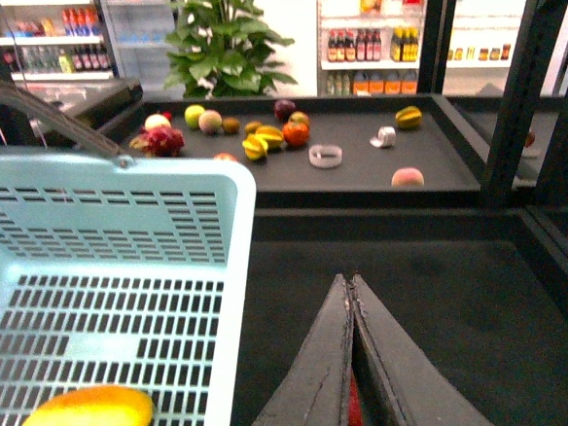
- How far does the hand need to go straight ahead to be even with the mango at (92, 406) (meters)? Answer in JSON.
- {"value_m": 0.151}
